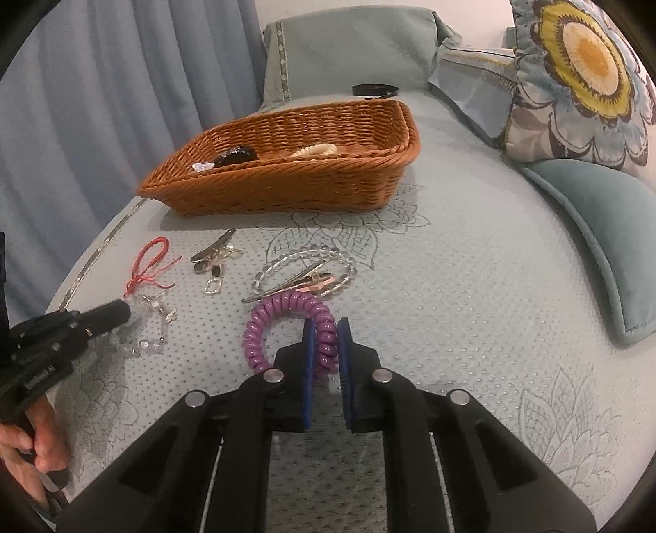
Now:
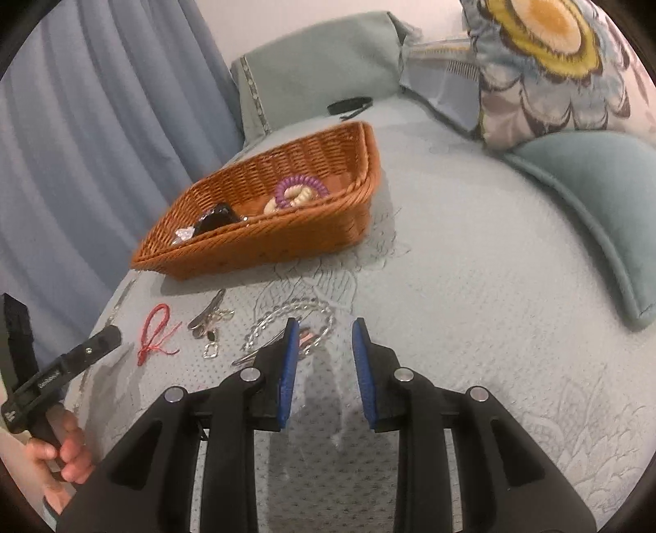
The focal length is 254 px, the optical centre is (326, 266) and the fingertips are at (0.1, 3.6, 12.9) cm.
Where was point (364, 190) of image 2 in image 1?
[407, 154]
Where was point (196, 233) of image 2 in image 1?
[218, 166]
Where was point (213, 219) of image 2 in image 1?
[237, 157]
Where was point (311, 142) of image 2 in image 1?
[344, 109]
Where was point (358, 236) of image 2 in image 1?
[382, 201]
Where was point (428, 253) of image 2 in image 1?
[446, 230]
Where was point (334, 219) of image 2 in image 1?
[371, 174]
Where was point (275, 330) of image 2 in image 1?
[289, 273]
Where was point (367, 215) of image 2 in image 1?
[396, 183]
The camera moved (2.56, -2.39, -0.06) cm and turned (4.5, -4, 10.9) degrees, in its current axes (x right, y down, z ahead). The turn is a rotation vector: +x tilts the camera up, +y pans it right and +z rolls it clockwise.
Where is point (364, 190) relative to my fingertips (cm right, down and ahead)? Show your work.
Match in image 1: (407, 154)
Lens distortion: too large to triangulate
Depth by eye ≈ 14.9 cm
Right of the camera ≈ 2.3 cm
Down from the camera ≈ -4.7 cm
From the fingertips = (right, down, depth) − fingertips = (2.3, -4.7, 14.9) − (0.1, 3.6, 12.9) = (2.2, -8.3, 2.0) cm
Between the fingers? no
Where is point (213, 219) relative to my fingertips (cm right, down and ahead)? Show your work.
Match in image 1: (237, 157)
Lens distortion: too large to triangulate
Depth by eye ≈ 23.8 cm
Right of the camera ≈ -11.6 cm
Down from the camera ≈ -4.9 cm
From the fingertips = (right, down, depth) − fingertips = (-11.6, -4.9, 23.8) − (0.1, 3.6, 12.9) = (-11.7, -8.5, 10.9) cm
Between the fingers? no
